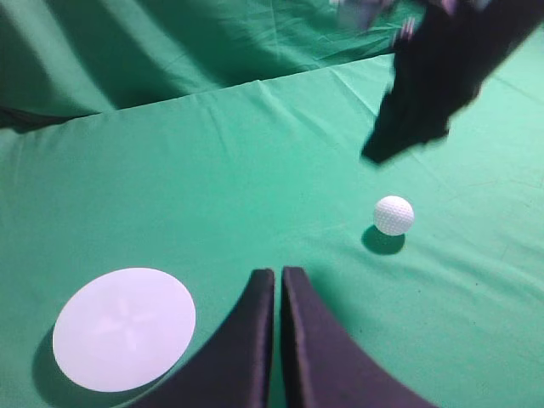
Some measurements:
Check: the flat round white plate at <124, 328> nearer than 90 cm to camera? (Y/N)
Y
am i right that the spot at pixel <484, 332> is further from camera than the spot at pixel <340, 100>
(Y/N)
N
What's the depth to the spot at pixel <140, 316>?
Around 37.8 cm
